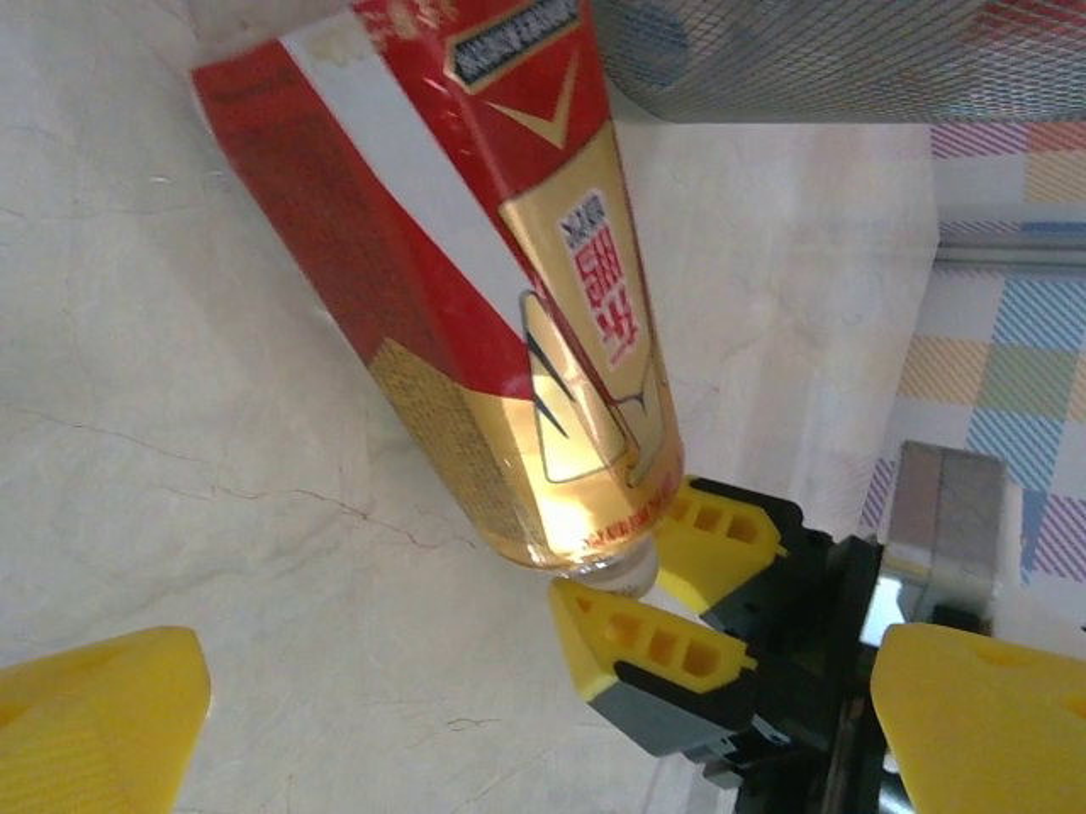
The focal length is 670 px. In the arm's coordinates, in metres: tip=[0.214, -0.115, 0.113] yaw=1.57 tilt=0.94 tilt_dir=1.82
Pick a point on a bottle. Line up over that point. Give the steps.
Bottle: at (425, 144)
Spot straight below the gripper: (193, 503)
Offset right in the image ≈ 0.016 m
Offset up in the image ≈ 0.072 m
Image right, in the arm's axes = (cos(yaw), sin(yaw)) = (cos(1.57), sin(1.57)) = (0.001, 1.000)
Image up, in the arm's axes = (-sin(yaw), cos(yaw)) = (-1.000, 0.001)
Move = offset right × image right + offset up × image up = 0.016 × (0.001, 1.000) + 0.072 × (-1.000, 0.001) = (-0.072, 0.016) m
New position = tip + move = (0.214, -0.115) + (-0.072, 0.016) = (0.142, -0.099) m
Distance to move = √((-0.072)² + 0.016²) = 0.074 m
Lined up already (within 0.02 m)? 0.074 ≥ 0.02, so no
